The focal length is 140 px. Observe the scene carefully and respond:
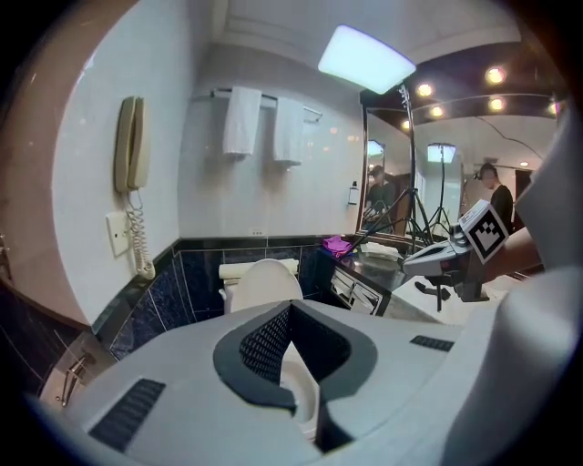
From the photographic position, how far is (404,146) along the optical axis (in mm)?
973

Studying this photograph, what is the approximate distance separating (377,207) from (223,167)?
1122 mm

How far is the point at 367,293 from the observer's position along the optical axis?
0.54 metres

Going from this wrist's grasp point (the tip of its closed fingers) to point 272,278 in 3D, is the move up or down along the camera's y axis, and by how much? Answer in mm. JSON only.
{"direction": "down", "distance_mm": 159}

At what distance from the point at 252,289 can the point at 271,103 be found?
0.95m

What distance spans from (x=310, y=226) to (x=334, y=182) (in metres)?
0.33

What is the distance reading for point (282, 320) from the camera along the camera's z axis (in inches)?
3.58

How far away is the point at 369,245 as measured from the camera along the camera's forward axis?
33.87 inches

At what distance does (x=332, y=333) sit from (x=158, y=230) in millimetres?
586

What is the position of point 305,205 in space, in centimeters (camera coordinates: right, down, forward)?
(10.5, -15.5, 80.2)

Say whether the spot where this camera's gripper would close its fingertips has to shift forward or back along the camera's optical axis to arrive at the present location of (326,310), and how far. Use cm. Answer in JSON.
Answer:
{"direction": "back", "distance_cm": 2.4}

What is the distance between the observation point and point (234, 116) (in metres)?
0.48

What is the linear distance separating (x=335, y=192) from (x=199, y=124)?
0.87m

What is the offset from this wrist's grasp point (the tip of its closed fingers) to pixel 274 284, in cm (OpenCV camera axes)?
(-6.8, 19.1, 49.9)

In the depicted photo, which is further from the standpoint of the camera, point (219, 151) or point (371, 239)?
point (371, 239)

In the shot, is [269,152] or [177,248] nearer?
[177,248]

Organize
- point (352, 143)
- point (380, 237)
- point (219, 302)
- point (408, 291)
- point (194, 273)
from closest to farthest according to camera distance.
point (408, 291), point (194, 273), point (219, 302), point (352, 143), point (380, 237)

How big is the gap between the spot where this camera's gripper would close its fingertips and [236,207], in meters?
0.64

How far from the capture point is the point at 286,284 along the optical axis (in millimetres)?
626

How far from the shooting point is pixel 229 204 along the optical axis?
64.4 cm

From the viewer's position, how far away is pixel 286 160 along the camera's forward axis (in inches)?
23.88

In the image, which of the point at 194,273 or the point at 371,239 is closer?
the point at 194,273

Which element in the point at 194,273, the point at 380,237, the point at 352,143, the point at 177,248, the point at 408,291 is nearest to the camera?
the point at 408,291

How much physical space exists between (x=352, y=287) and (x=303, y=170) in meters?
0.68

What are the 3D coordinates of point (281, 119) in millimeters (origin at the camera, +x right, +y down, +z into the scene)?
(-28, -546, 564)

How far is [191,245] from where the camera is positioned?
61.3cm

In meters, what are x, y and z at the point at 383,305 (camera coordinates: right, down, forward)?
(0.399, 0.308, 0.464)
